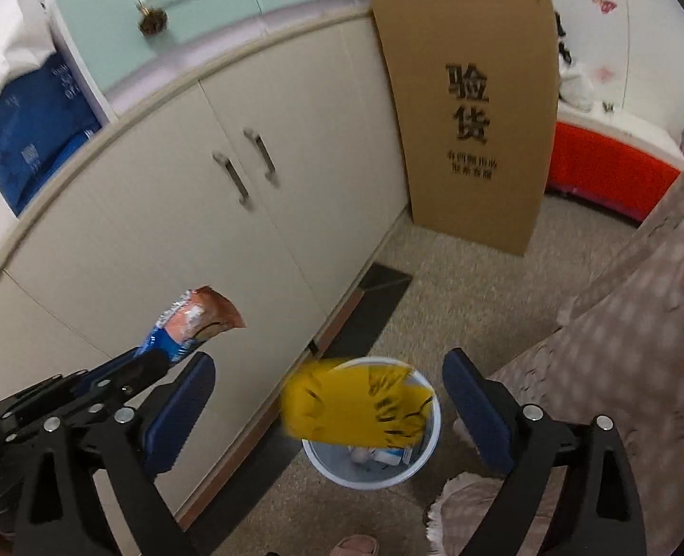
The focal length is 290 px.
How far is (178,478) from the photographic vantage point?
518 millimetres

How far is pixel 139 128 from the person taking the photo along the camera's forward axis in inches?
10.96

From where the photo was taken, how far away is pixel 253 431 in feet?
2.308

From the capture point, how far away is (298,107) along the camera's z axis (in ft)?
1.599

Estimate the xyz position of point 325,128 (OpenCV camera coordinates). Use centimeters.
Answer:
(-3.2, -31.5, 56.7)

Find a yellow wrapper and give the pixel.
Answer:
(356, 406)

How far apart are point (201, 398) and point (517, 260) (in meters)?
1.001

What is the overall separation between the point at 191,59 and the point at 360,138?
0.443 metres

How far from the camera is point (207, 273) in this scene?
0.459m

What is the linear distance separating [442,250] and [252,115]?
751mm

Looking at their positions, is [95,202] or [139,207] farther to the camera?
[139,207]

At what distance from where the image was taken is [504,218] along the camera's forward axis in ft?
2.611

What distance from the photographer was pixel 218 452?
620 millimetres

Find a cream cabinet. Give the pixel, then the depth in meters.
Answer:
(185, 225), 0.394 meters

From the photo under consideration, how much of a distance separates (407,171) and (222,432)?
951mm

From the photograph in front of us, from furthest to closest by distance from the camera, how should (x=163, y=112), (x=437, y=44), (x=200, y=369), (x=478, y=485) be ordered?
(x=437, y=44) > (x=163, y=112) > (x=478, y=485) > (x=200, y=369)

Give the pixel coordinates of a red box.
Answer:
(608, 168)

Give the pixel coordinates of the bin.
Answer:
(370, 473)

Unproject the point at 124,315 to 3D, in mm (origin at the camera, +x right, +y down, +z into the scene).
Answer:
(-322, 58, 346)

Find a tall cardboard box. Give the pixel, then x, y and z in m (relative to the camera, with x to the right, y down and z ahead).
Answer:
(475, 111), at (0.337, -0.409, 0.591)

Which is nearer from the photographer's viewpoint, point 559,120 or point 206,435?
point 206,435

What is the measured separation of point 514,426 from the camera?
6.5 centimetres
